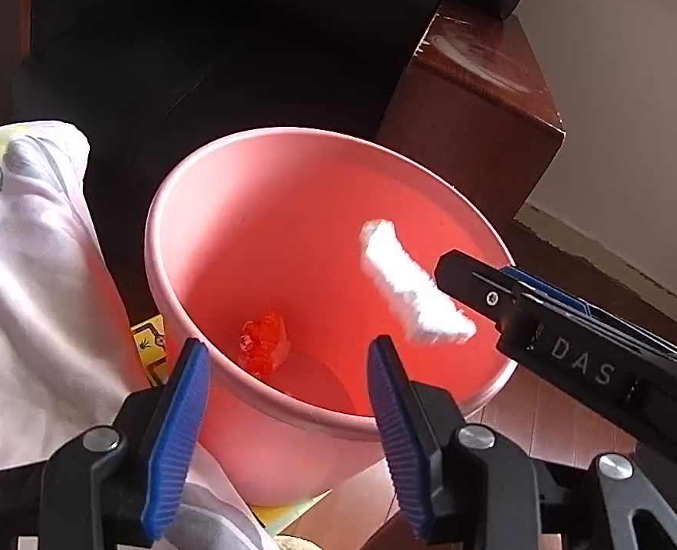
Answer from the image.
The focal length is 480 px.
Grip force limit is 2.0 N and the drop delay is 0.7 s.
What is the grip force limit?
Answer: The grip force limit is 2.0 N.
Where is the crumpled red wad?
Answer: The crumpled red wad is inside the bin, at the bottom.
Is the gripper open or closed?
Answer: The gripper is open.
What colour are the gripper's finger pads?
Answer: Blue
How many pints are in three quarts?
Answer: Six pints
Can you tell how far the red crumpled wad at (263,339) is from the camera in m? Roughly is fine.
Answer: The image puts the red crumpled wad at (263,339) at a depth of 0.42 metres.
